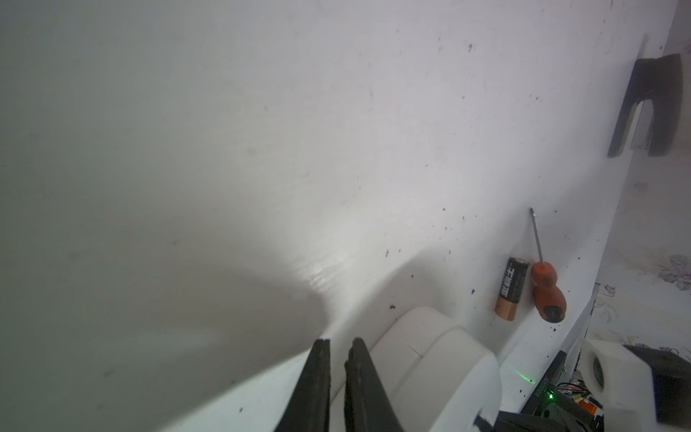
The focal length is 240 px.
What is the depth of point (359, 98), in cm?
8.3
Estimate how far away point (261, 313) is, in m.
0.08
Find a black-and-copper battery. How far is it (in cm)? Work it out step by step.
Location: (516, 266)
Opposite edges: (502, 318), (520, 258)
Apparent size = sqrt((520 - 502)^2 + (318 - 258)^2) = 63 px
Actual size ≈ 5.0 cm
Distance = focal length * actual size / apparent size = 240 * 5.0 / 63 = 19.0 cm
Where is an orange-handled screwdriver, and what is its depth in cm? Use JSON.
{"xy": [548, 296], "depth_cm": 24.7}
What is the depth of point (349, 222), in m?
0.09
